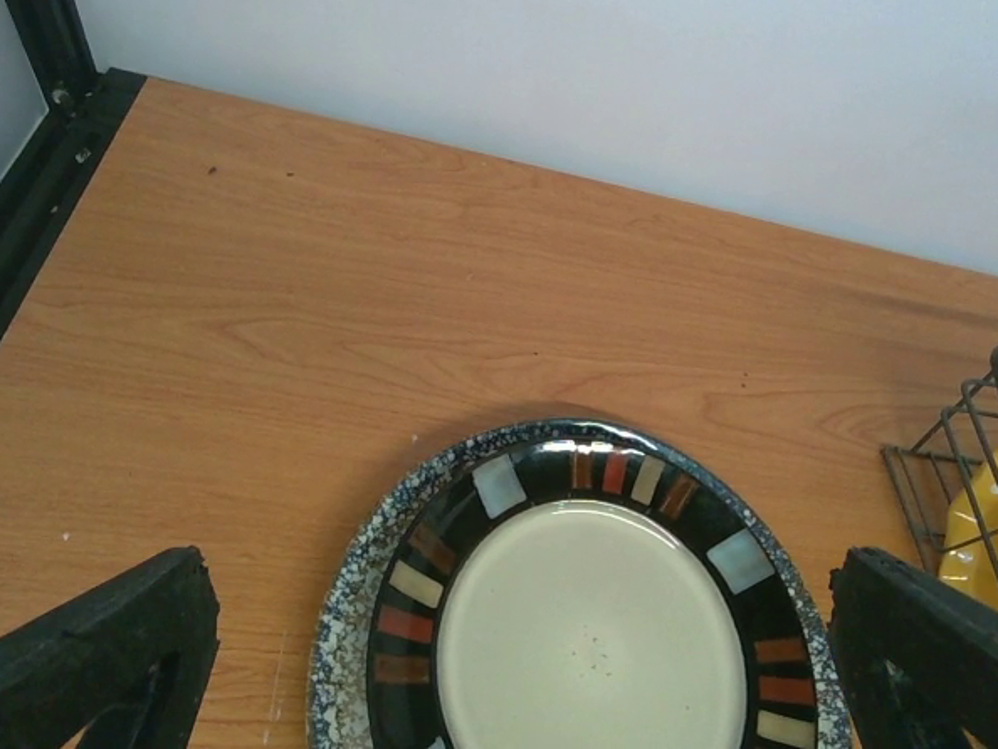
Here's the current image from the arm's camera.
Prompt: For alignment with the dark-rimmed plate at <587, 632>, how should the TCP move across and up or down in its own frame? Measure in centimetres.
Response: Move 3 centimetres to the right and 20 centimetres down.

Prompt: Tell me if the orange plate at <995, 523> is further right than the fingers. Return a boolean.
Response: true

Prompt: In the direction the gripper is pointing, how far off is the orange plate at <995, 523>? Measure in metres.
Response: Looks like 0.25 metres.

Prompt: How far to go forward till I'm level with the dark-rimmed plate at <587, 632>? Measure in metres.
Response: Around 0.17 metres to go.

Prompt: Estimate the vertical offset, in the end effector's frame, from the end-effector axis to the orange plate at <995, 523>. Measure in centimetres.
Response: The TCP, moving up or down in the gripper's frame to center on the orange plate at <995, 523>, needs to go 19 centimetres down.

